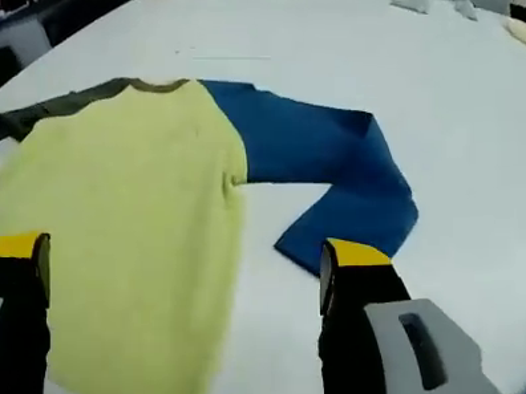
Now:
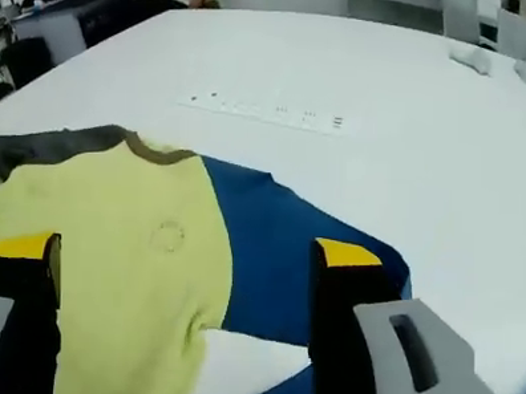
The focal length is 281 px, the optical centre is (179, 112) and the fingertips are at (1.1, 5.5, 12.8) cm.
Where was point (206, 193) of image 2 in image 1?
[207, 101]
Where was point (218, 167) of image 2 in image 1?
[211, 84]
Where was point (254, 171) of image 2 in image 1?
[239, 83]
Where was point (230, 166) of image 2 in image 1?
[219, 83]
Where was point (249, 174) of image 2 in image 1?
[236, 86]
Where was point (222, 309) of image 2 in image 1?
[244, 169]
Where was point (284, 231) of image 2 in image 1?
[274, 114]
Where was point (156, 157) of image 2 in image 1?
[160, 89]
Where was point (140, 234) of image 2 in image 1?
[159, 141]
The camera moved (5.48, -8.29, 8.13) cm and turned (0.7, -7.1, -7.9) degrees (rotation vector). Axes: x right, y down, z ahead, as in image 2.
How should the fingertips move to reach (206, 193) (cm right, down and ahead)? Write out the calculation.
In image 1: (207, 101)
Lens distortion: small
Without the rotation = (207, 101) rotated by (-0.7, 7.1, 7.9) degrees = (244, 111)
Parallax in y = 111 - 193 = -82 px
Pixels from centre = 111 - 112 = -1 px
Depth = (focal length * move down - pixels from centre * move ahead) / parallax = (281 * (-8.29) - (-1) * 8.13) / (-82) = (-2329.49 - (-8.13)) / (-82) = -2321.36 / (-82) = 28.3 cm
Right of the camera ~ 2.8 cm
Down from the camera ~ 8.4 cm
From the fingertips = (right, down, depth) - fingertips = (2.8, 8.4, 28.3) - (1.1, 5.5, 12.8) = (1.7, 2.9, 15.5) cm
Is that point where the fingertips would close? no
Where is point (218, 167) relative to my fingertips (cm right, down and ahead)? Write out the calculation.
In image 1: (211, 84)
Lens distortion: small
Without the rotation = (211, 84) rotated by (-0.7, 7.1, 7.9) degrees = (250, 94)
Parallax in y = 94 - 167 = -73 px
Pixels from centre = 94 - 112 = -18 px
Depth = (focal length * move down - pixels from centre * move ahead) / parallax = (281 * (-8.29) - (-18) * 8.13) / (-73) = (-2329.49 - (-146.34)) / (-73) = -2183.15 / (-73) = 29.9 cm
Right of the camera ~ 4.2 cm
Down from the camera ~ 6.0 cm
From the fingertips = (right, down, depth) - fingertips = (4.2, 6.0, 29.9) - (1.1, 5.5, 12.8) = (3.1, 0.5, 17.1) cm
Is that point where the fingertips would close? no
